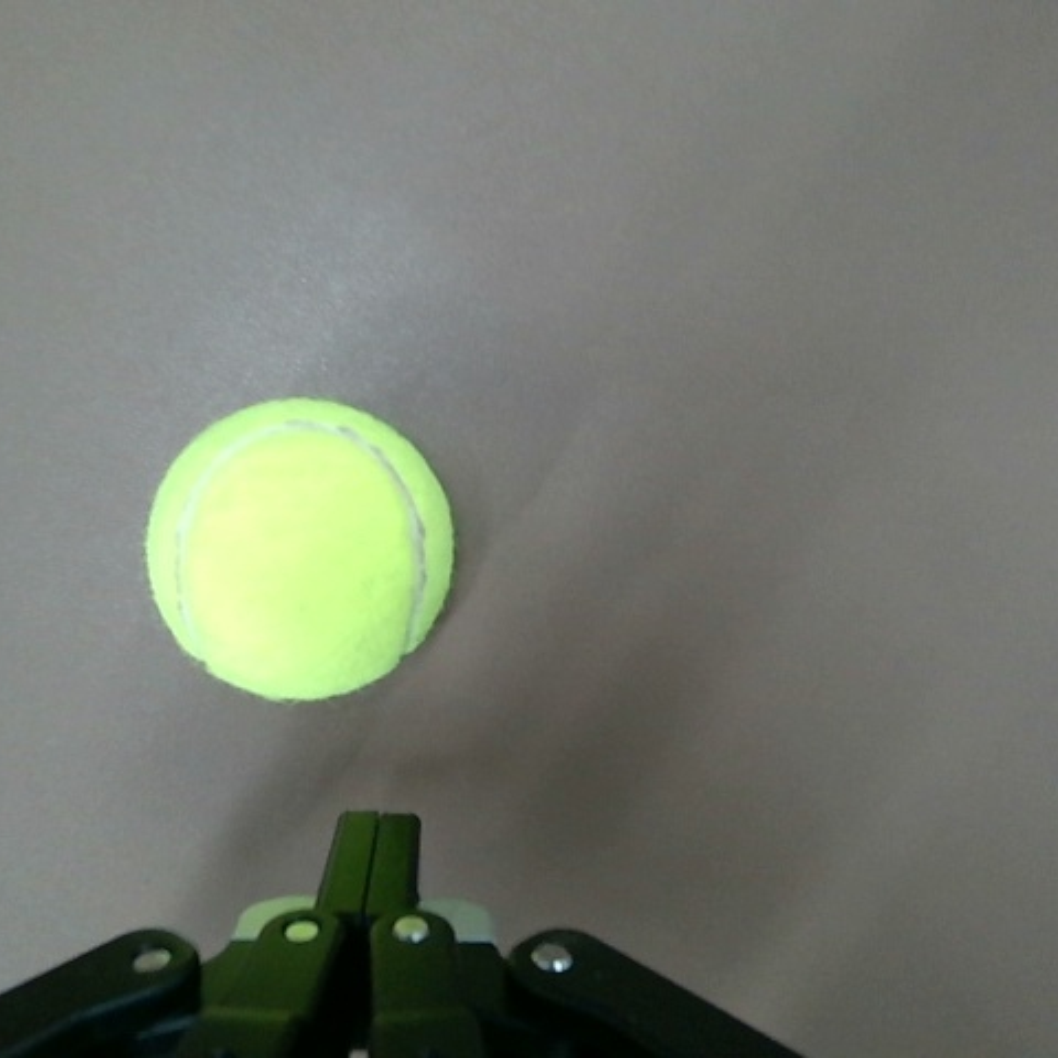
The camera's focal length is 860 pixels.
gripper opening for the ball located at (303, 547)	65 millimetres.
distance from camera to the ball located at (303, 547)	169 millimetres.
